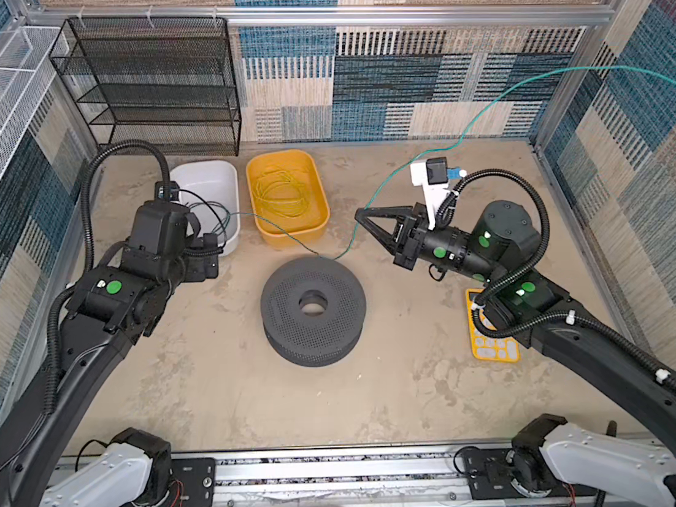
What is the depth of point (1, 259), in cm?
87.6
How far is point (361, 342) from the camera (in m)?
0.898
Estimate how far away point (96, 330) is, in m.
0.468
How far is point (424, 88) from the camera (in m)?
1.167
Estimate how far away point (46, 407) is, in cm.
42.2
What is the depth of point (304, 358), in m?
0.876
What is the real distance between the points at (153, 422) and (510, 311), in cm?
61.5
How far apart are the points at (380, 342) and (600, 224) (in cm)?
58.2
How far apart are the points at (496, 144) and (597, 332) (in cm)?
83.9
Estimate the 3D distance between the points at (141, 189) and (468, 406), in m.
0.855
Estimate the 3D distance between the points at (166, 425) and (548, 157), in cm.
112.8
